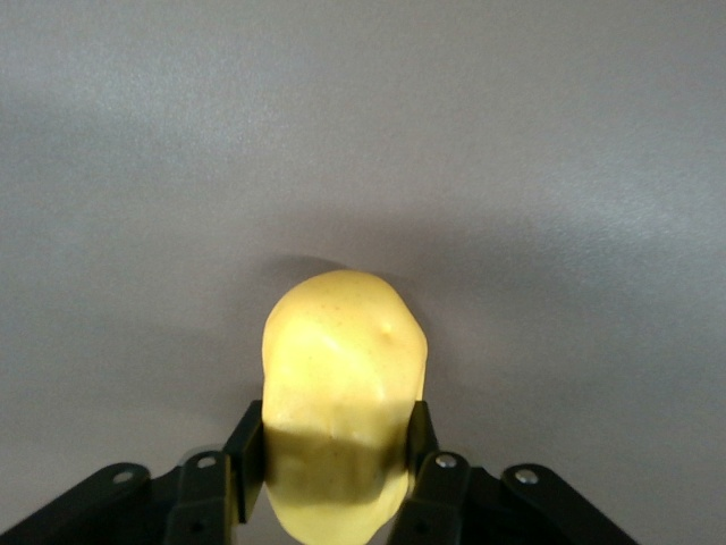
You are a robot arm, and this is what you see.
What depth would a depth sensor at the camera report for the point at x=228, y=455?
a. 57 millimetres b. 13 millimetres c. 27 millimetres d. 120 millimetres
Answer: d. 120 millimetres
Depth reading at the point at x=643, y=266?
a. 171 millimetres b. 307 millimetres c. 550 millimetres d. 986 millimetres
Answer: a. 171 millimetres
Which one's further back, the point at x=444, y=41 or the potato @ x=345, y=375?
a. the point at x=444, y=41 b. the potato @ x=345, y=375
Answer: a. the point at x=444, y=41
